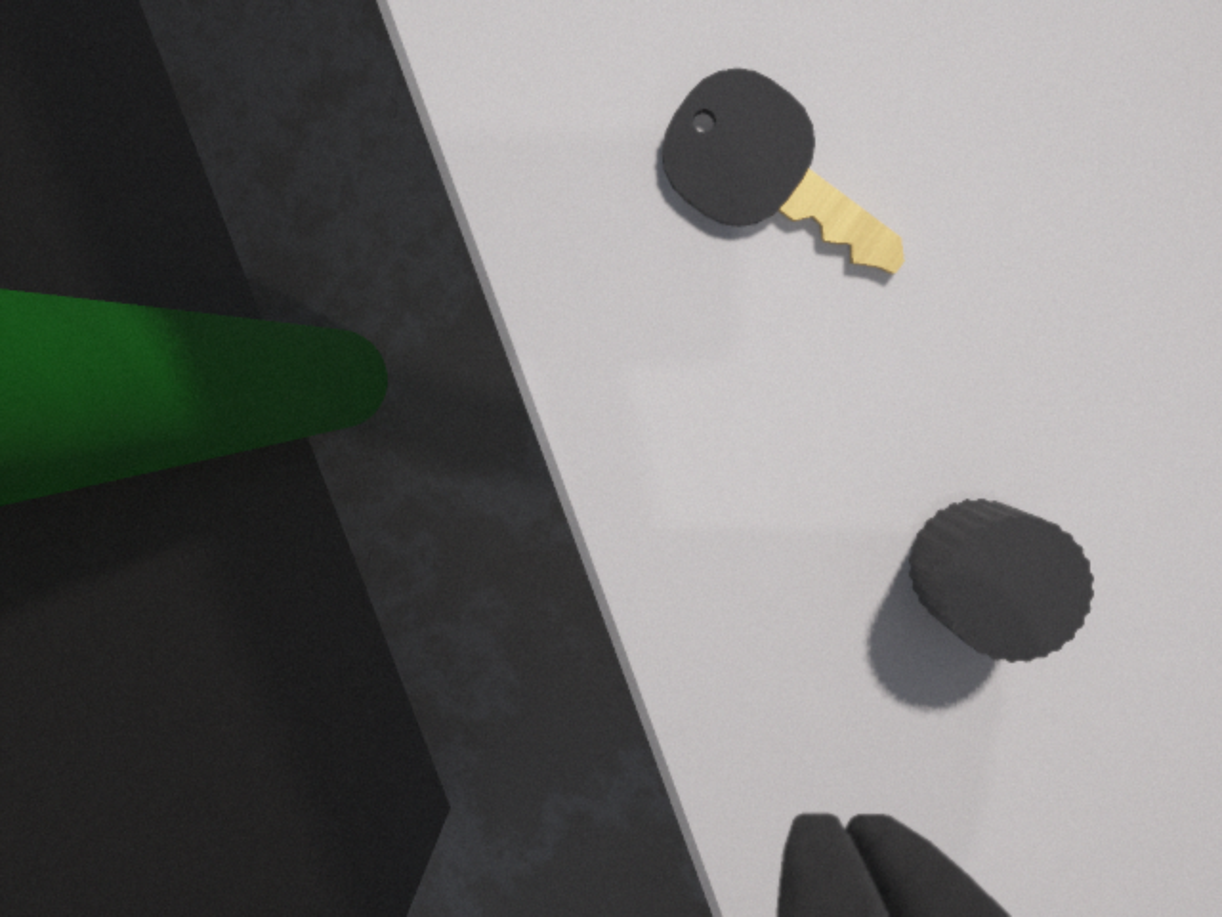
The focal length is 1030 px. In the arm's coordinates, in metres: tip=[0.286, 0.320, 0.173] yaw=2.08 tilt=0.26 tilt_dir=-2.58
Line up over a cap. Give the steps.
Cap: at (1001, 579)
Going straight down, the gripper lands at: (754, 651)
Gap right in the picture ≈ 0.038 m
Gap up in the picture ≈ 0.019 m
Picture right, in the arm's axes = (cos(yaw), sin(yaw)) = (cos(2.08), sin(2.08)) = (-0.487, 0.873)
Picture up, in the arm's axes = (-sin(yaw), cos(yaw)) = (-0.873, -0.487)
Move = gap right × picture right + gap up × picture up = 0.038 × (-0.487, 0.873) + 0.019 × (-0.873, -0.487) = (-0.035, 0.024) m
New position = tip + move = (0.286, 0.320) + (-0.035, 0.024) = (0.251, 0.344) m
Length of the move = √((-0.035)² + 0.024²) = 0.042 m
Lined up to begin with (within 0.02 m)? 0.042 ≥ 0.02, so no
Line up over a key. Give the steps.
Key: at (764, 165)
Going straight down, the gripper lands at: (754, 651)
Gap right in the picture ≈ -0.001 m
Gap up in the picture ≈ 0.088 m
Picture right, in the arm's axes = (cos(yaw), sin(yaw)) = (cos(2.08), sin(2.08)) = (-0.487, 0.873)
Picture up, in the arm's axes = (-sin(yaw), cos(yaw)) = (-0.873, -0.487)
Move = gap right × picture right + gap up × picture up = -0.001 × (-0.487, 0.873) + 0.088 × (-0.873, -0.487) = (-0.076, -0.044) m
New position = tip + move = (0.286, 0.320) + (-0.076, -0.044) = (0.210, 0.276) m
Length of the move = √((-0.076)² + (-0.044)²) = 0.088 m
Lined up to begin with (within 0.02 m)? 0.088 ≥ 0.02, so no
